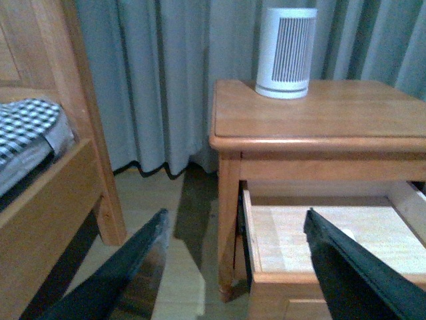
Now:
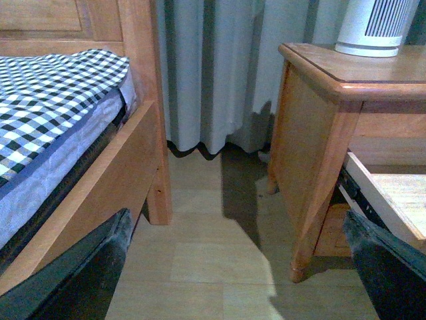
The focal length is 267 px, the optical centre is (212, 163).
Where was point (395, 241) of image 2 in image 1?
on the gripper
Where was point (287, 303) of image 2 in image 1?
out of view
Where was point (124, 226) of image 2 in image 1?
on the gripper
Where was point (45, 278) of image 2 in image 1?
on the gripper
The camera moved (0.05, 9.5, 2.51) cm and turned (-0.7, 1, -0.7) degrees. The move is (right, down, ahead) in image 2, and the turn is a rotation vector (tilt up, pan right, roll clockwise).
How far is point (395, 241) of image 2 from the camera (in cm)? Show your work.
Same point in image 1: it moves with the camera, so can't triangulate
Depth by eye ≈ 8.2 cm
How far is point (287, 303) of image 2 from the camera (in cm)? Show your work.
Same point in image 1: out of view, so can't triangulate
Depth by eye ≈ 58.8 cm
